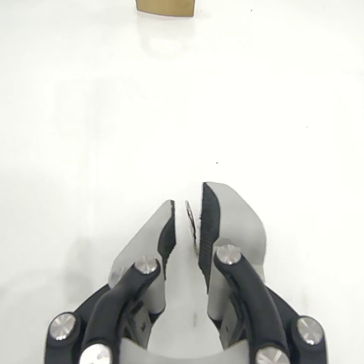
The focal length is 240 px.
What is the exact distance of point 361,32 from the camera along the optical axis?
0.247 m

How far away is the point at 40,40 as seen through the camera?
23.6cm

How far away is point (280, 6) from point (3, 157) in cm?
30.8

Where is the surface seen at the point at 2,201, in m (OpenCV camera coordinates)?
(-0.149, 0.015, 0.191)

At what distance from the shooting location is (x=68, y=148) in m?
0.205

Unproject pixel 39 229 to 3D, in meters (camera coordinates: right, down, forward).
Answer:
(-0.114, 0.037, 0.186)

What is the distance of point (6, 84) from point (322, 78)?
301 mm

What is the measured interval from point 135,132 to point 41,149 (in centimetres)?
8.3

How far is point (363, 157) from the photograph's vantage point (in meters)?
0.210

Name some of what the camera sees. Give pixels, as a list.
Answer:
- thin metal key (193,224)

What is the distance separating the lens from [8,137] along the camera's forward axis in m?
0.207

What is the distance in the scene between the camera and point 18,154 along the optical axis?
7.98 inches

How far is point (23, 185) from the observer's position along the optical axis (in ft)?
0.641

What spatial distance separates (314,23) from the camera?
247mm

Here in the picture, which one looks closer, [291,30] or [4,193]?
[4,193]

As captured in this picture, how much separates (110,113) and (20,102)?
0.088 metres
